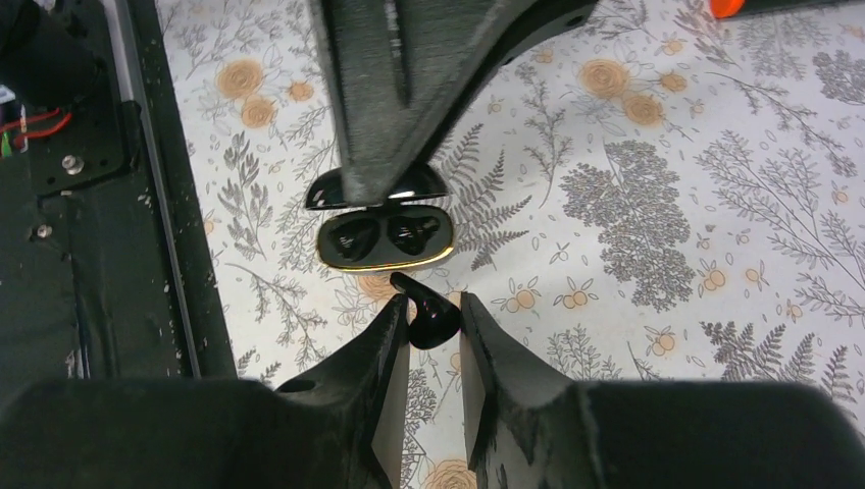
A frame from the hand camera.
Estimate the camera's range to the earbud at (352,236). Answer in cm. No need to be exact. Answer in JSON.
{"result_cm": 16}
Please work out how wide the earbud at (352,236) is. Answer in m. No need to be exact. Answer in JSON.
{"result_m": 0.02}
